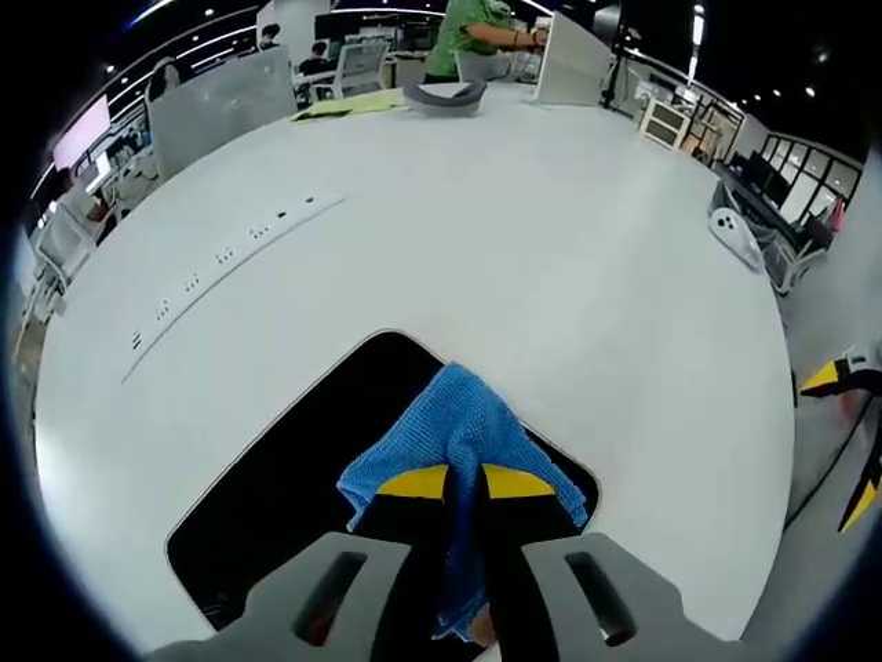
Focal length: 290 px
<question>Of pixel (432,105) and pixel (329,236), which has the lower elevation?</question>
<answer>Pixel (329,236)</answer>
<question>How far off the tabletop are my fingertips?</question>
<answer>About 20mm</answer>
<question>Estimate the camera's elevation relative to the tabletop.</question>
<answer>About 152mm</answer>
